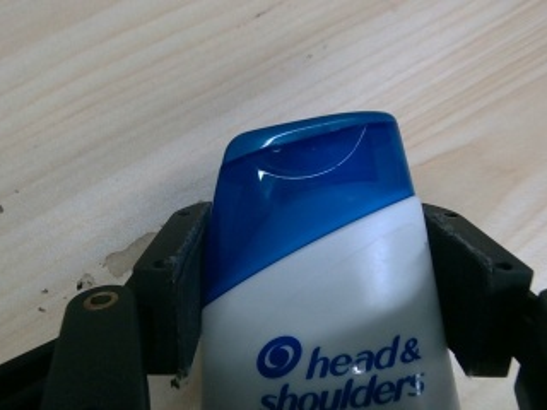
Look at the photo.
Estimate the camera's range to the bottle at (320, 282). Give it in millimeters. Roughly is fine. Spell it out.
Seventy-three millimetres.
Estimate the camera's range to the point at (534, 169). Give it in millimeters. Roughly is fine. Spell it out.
One hundred thirty-three millimetres.
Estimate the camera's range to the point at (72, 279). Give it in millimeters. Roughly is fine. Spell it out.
One hundred twenty-five millimetres.
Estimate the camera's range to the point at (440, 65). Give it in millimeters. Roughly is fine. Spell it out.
One hundred forty-two millimetres.
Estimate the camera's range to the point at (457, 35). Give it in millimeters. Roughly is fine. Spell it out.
One hundred forty-five millimetres.
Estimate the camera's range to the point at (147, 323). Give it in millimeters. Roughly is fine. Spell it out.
Seventy-one millimetres.
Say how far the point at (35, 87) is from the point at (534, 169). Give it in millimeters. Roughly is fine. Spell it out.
One hundred eighty-seven millimetres.
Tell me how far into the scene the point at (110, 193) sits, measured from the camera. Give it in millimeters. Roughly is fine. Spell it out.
One hundred thirty-one millimetres.
